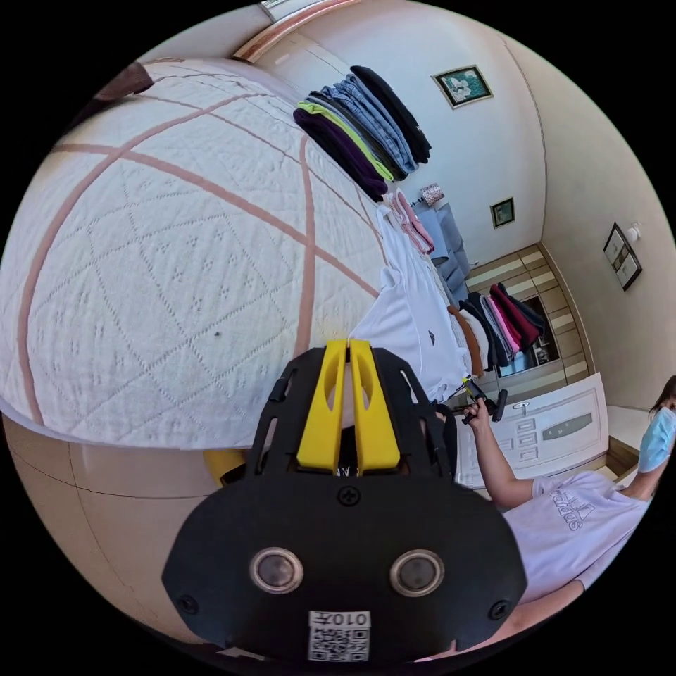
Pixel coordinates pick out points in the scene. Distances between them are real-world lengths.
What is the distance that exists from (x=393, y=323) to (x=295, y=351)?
19.5 centimetres

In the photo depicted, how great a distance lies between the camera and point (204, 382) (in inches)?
4.03

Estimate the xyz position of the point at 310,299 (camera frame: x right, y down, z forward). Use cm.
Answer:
(-2.6, -4.0, 16.9)

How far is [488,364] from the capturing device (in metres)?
0.821

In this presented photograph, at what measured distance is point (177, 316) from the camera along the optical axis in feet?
0.286

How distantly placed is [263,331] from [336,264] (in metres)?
0.127

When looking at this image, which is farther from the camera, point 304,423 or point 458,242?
point 458,242

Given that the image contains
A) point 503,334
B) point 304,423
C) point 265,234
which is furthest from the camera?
point 503,334

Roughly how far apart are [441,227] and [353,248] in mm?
3032

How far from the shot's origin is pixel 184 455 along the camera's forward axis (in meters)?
0.460

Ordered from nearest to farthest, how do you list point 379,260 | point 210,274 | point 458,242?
point 210,274 < point 379,260 < point 458,242

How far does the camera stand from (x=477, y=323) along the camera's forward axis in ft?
2.821

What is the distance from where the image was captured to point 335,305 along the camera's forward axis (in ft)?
0.639

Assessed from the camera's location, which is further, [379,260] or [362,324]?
[379,260]

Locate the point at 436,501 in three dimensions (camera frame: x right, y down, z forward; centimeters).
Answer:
(2.8, 4.6, 4.3)

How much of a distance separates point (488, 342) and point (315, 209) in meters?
0.986

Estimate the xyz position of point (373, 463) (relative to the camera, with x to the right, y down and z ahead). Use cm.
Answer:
(1.2, 4.1, 6.1)

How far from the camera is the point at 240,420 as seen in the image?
133mm

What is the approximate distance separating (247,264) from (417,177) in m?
3.016

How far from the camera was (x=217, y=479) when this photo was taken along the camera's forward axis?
47.8 centimetres

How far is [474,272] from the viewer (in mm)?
3791

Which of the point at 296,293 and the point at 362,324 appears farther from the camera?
the point at 362,324

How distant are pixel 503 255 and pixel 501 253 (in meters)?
0.146
